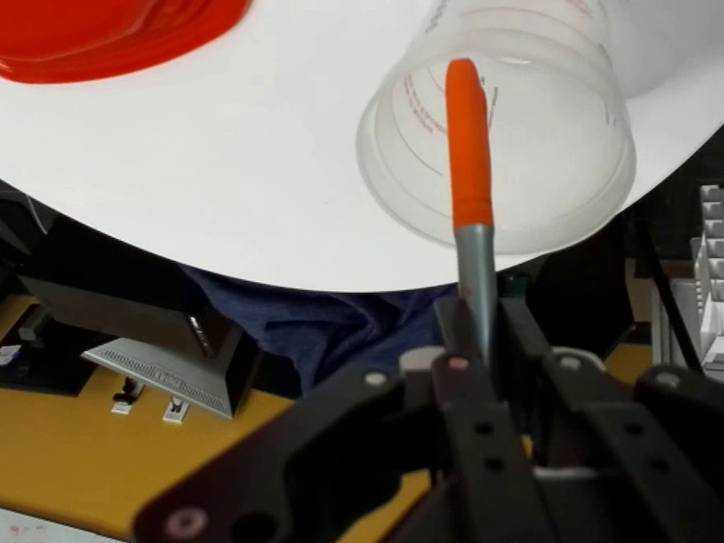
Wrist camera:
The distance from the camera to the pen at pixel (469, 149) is 159 millimeters.
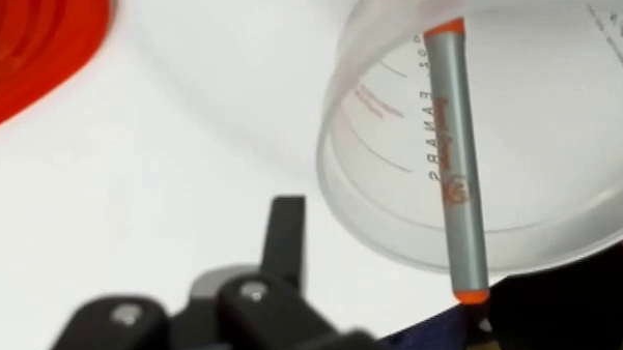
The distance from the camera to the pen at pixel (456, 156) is 203 millimeters.
